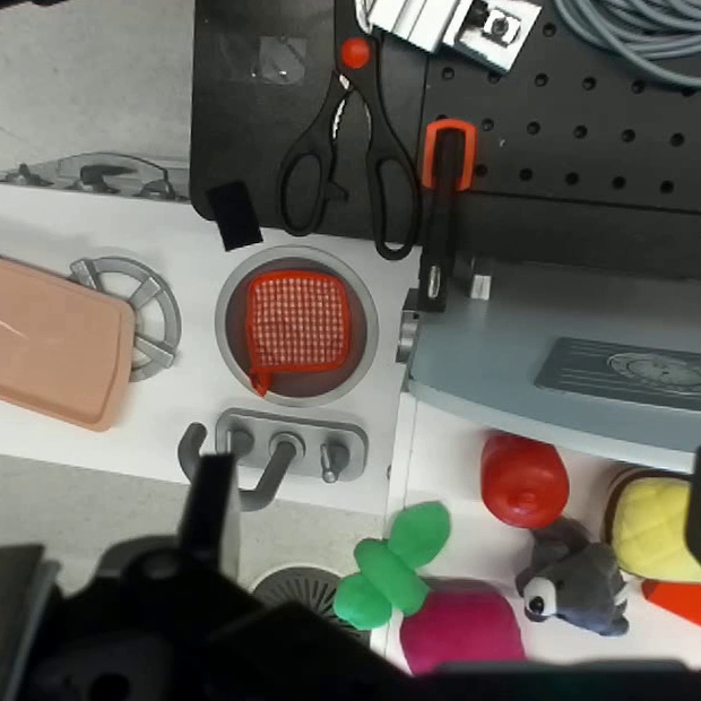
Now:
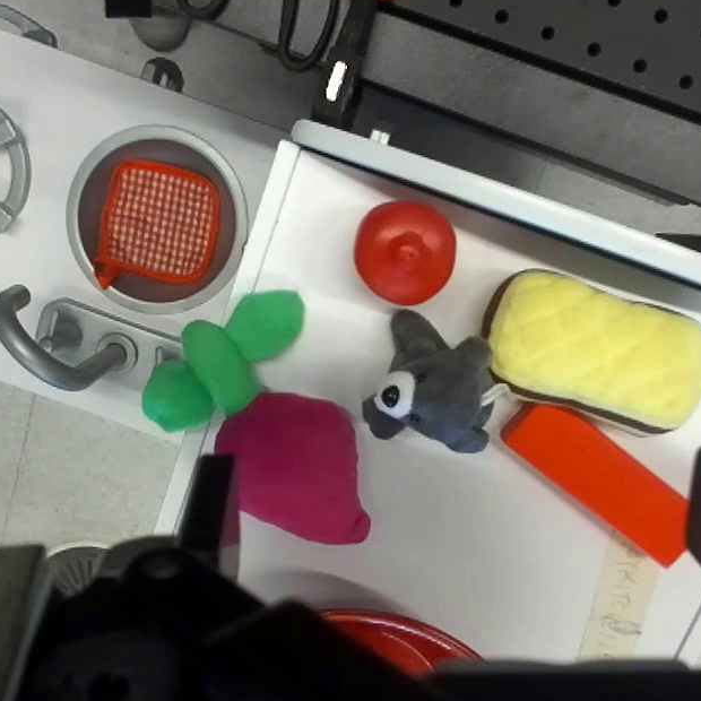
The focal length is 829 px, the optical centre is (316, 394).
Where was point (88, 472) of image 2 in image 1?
[276, 504]
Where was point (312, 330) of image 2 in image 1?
[459, 530]
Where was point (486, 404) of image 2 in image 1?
[620, 602]
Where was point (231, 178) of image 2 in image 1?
[350, 275]
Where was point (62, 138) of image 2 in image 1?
[200, 279]
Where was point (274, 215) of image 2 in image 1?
[408, 446]
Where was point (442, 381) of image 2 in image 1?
[578, 589]
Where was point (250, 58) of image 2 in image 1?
hidden
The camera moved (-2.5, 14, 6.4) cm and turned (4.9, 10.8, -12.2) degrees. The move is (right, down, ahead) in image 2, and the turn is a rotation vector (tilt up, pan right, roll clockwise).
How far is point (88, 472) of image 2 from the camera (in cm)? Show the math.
Same point in image 1: (276, 504)
Lens distortion: small
Without the rotation = (276, 504) rotated by (-4.9, -10.8, 12.2) degrees = (84, 553)
Disparity in y = 553 - 472 = 81 px
Pixels from centre = 553 - 394 = 159 px
Depth = (focal length · move down - pixels from centre · move ahead) / disparity = (829 · 14 - 159 · 6.4) / 81 = (11606 - 1017.6) / 81 = 10588.4 / 81 = 130.7 cm
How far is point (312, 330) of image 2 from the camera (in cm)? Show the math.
Same point in image 1: (459, 530)
Lens distortion: small
Without the rotation = (459, 530) rotated by (-4.9, -10.8, 12.2) degrees = (264, 613)
Disparity in y = 613 - 330 = 283 px
Pixels from centre = 613 - 394 = 219 px
Depth = (focal length · move down - pixels from centre · move ahead) / disparity = (829 · 14 - 219 · 6.4) / 283 = (11606 - 1401.6) / 283 = 10204.4 / 283 = 36.1 cm
